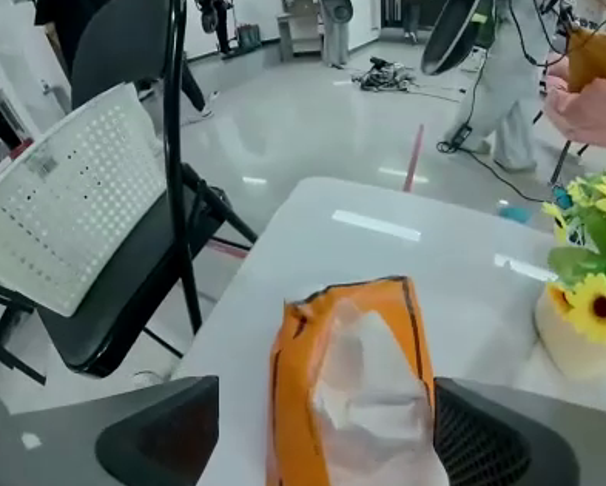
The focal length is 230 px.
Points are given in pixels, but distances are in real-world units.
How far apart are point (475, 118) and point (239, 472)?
1.429m

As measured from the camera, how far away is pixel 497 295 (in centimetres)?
18.3

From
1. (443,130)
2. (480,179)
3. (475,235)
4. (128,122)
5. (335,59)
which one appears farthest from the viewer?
(335,59)

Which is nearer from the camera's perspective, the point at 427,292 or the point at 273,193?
the point at 427,292

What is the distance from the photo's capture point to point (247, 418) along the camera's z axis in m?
0.157

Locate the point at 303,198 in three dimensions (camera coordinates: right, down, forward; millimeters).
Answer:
(0, -60, 309)

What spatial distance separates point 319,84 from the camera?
211.9 cm

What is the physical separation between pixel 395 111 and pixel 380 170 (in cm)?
77.1

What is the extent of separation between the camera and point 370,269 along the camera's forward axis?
22.7 cm

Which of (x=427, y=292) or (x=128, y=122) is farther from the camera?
(x=128, y=122)

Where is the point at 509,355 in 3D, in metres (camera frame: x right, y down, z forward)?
(0.183, 0.097, 0.147)

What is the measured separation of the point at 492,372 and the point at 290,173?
1144mm

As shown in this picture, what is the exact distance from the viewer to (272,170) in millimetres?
1218

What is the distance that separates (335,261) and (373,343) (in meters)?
0.157

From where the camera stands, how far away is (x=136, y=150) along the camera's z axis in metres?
0.351

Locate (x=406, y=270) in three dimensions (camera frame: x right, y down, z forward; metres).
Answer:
(0.103, 0.027, 0.219)

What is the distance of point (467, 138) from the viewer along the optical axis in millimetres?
1033

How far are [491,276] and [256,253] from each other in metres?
0.256

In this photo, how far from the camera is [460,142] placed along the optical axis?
1.047m

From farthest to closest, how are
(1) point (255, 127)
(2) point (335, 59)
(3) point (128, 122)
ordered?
(2) point (335, 59)
(1) point (255, 127)
(3) point (128, 122)

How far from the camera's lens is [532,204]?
0.779 m
